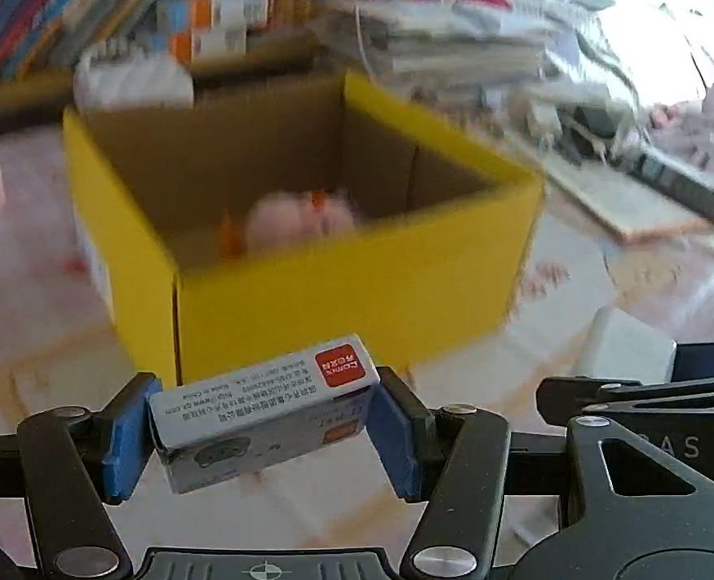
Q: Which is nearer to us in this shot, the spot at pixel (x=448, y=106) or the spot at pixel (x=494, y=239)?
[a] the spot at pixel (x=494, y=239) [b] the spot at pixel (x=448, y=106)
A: [a] the spot at pixel (x=494, y=239)
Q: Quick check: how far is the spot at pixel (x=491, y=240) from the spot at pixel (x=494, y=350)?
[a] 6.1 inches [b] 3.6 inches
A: [b] 3.6 inches
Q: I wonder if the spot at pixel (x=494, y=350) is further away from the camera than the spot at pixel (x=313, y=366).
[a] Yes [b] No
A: [a] Yes
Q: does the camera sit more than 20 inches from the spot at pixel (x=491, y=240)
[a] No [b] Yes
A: [a] No
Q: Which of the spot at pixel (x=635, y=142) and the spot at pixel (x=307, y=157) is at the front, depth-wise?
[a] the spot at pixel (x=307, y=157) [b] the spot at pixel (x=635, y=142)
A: [a] the spot at pixel (x=307, y=157)
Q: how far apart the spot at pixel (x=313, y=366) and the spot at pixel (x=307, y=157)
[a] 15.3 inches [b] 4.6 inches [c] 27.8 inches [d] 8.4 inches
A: [a] 15.3 inches
